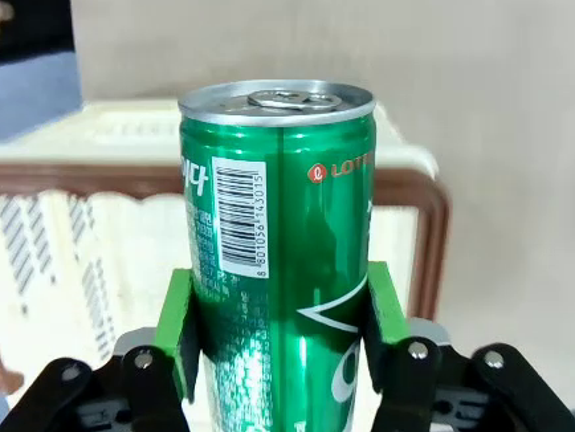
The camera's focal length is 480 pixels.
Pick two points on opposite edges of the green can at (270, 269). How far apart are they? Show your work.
True size ≈ 4.7 cm
Endpoints: (190, 273), (367, 266)
Apparent size = √((367 - 190)² + (273 - 266)²) = 177 px
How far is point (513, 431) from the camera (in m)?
0.081
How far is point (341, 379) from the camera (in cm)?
12.9
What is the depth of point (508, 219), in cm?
39.4
